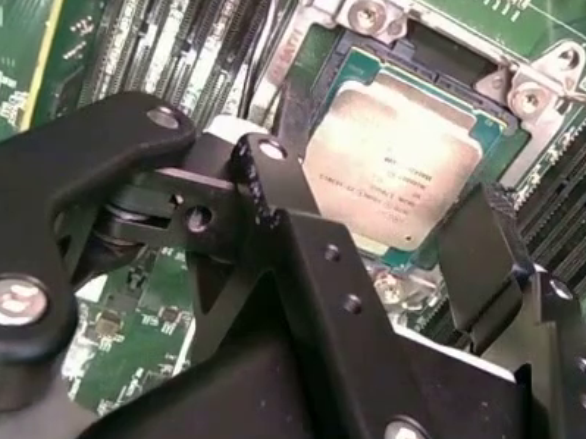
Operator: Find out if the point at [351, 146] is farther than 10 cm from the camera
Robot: yes
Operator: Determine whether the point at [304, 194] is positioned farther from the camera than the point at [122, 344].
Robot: no
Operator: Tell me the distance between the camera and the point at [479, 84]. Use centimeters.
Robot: 14.1 cm
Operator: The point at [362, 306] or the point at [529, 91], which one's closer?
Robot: the point at [362, 306]
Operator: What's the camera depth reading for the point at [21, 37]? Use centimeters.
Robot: 14.4 cm
